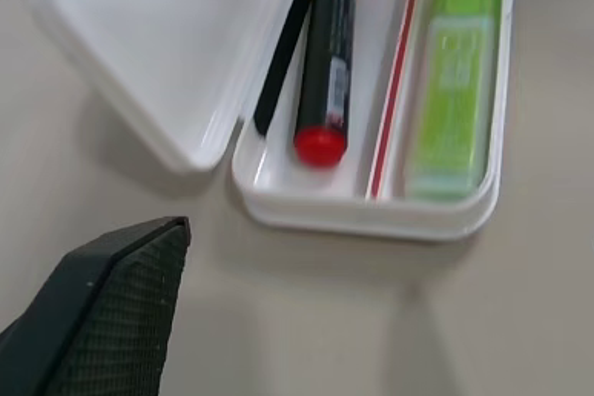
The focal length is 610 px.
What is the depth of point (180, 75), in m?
0.188
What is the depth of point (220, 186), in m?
0.220
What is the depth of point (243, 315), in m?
0.188
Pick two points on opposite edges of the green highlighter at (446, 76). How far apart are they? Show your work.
Physical size ≈ 2.6 cm
Opposite edges: (422, 73), (491, 84)
Size in the image = √((491 - 422)² + (84 - 73)²) = 70 px
